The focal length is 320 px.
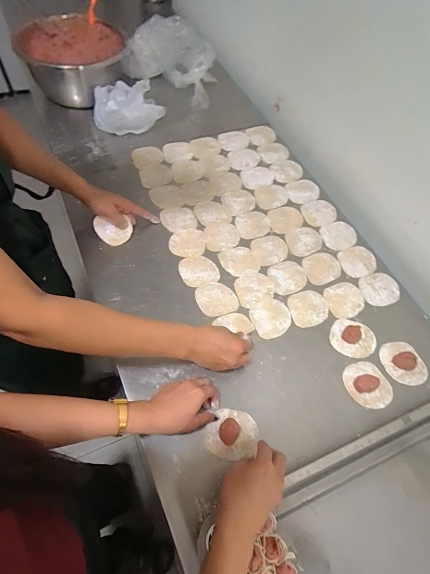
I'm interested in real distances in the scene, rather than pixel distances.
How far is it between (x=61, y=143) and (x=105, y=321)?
665 millimetres

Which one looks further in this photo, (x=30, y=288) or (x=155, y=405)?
(x=155, y=405)

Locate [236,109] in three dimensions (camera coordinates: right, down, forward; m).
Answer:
(0.056, -0.477, 0.957)

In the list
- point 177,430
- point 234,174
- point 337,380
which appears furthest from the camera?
point 234,174

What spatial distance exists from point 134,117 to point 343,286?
0.640 meters

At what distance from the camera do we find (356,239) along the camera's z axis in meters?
0.748

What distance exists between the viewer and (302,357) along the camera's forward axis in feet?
1.909

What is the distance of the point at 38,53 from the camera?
3.082 feet

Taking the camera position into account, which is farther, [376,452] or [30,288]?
[376,452]

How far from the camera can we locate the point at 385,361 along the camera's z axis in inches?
23.34

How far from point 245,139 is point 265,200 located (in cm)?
21.0

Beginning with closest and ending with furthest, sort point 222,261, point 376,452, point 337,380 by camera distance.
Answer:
point 376,452, point 337,380, point 222,261

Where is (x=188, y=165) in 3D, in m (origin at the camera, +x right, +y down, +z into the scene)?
(-0.068, -0.290, 0.833)

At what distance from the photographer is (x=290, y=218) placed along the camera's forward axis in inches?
30.17

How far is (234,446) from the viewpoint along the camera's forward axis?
48.2 centimetres

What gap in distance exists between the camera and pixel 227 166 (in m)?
0.848

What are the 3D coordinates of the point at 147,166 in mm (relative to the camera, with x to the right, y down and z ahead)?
(-167, -284, 815)

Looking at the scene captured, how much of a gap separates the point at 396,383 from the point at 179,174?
645mm

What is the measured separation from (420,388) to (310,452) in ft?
0.787

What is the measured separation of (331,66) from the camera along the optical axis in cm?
95.6

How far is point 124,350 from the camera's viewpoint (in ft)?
1.387

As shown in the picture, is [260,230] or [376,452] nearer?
[376,452]

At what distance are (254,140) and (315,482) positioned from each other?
31.65 inches
